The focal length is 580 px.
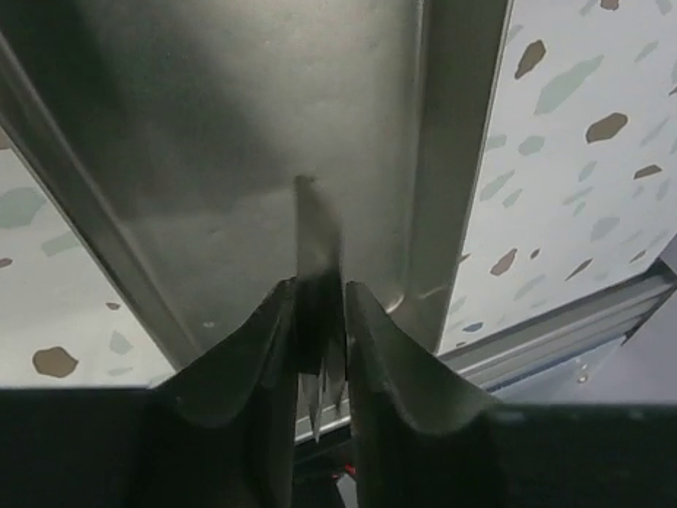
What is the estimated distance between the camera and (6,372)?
17.8 centimetres

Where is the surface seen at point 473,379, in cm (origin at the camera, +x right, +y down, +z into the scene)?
(1.9, 1.8, 8.5)

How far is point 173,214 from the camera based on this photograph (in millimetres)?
152

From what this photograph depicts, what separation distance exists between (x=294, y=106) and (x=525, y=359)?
1.076ft

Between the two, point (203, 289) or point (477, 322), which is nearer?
point (203, 289)

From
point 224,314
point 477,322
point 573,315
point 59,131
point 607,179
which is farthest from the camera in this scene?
point 573,315

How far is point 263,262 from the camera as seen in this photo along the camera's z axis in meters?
0.187

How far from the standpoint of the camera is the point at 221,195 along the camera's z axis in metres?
0.154

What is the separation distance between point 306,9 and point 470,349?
0.287 m

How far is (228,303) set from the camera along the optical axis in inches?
7.80

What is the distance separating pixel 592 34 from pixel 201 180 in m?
0.119

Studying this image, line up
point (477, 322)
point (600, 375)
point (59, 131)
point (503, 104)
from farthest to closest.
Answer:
point (600, 375) → point (477, 322) → point (503, 104) → point (59, 131)

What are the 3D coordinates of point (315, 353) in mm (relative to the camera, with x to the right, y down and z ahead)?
(-6, 24, 141)

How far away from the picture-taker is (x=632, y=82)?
0.191m

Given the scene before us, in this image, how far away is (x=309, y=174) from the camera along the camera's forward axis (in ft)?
0.529

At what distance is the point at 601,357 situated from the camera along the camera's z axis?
0.494m

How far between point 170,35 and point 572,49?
0.116 metres

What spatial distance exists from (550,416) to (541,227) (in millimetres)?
233

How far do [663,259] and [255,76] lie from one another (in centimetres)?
37.9

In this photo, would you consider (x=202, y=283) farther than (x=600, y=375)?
No

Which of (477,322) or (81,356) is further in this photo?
(477,322)

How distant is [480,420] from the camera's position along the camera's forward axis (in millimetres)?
41

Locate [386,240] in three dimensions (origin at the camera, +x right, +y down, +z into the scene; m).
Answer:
(0.017, -0.005, 0.207)
